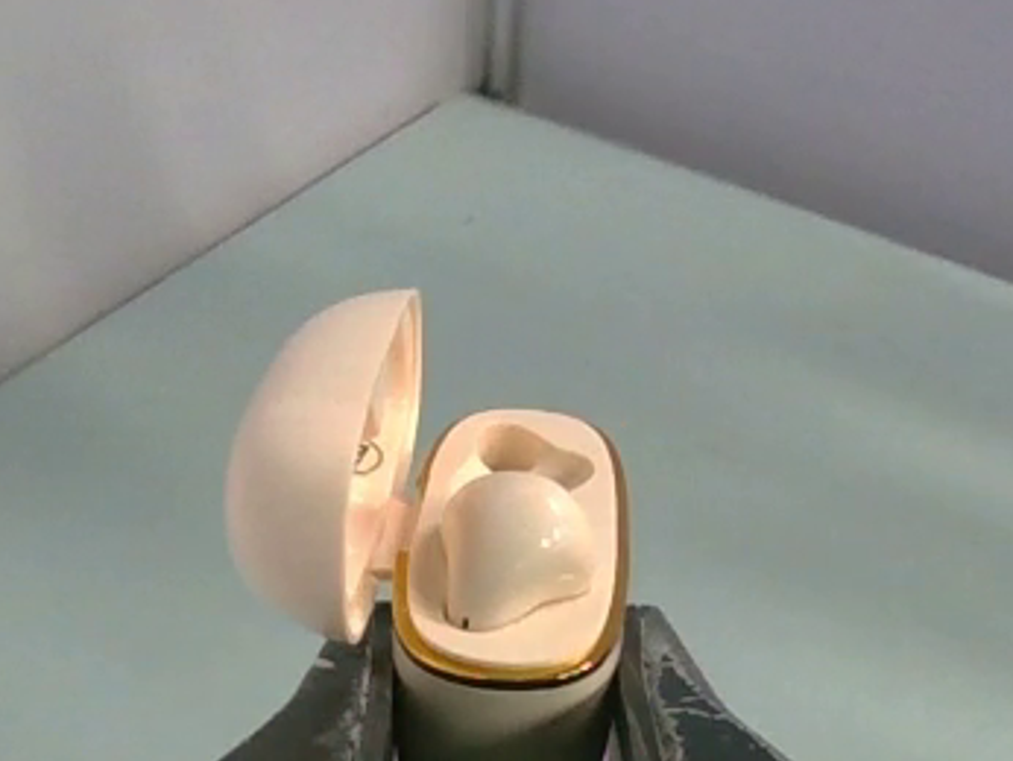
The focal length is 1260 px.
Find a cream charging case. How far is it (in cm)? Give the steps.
Pixel: (496, 545)
Edge pixels: (295, 334), (602, 744)
Apparent size = √((602 - 295)² + (744 - 334)²) = 512 px
Real size ≈ 5.1 cm
Depth = focal length × real size / apparent size = 1260 × 5.1 / 512 = 12.6 cm
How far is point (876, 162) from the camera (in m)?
0.819
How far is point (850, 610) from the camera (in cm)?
54.9
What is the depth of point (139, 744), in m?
0.473
